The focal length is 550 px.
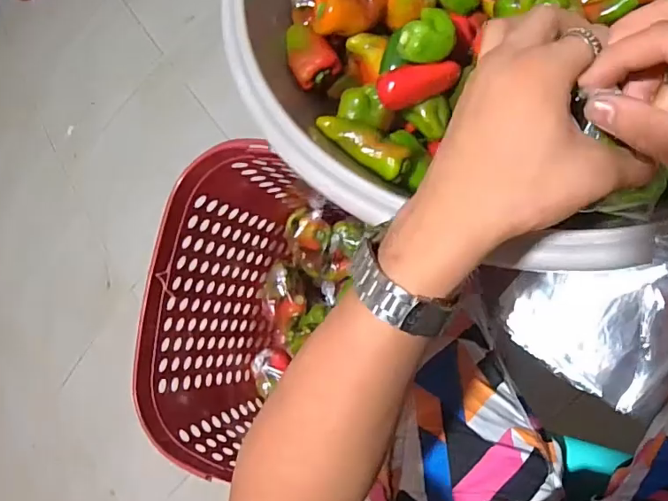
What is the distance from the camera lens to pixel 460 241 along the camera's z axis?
0.247m

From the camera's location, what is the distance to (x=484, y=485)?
0.432 m

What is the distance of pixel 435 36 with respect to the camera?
424mm

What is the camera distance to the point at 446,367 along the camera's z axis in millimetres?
479

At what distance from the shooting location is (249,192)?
2.725 ft

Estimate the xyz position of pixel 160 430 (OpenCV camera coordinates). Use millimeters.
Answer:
(-249, 235, 699)

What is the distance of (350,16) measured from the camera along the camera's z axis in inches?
18.36

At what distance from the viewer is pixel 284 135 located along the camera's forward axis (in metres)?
0.423

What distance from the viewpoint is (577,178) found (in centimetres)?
23.6

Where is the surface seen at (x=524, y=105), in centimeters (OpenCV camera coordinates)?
(8.5, -6.9, 23.8)

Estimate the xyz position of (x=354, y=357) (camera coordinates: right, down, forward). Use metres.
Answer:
(0.010, 0.054, 0.274)

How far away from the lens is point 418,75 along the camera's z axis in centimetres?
44.0
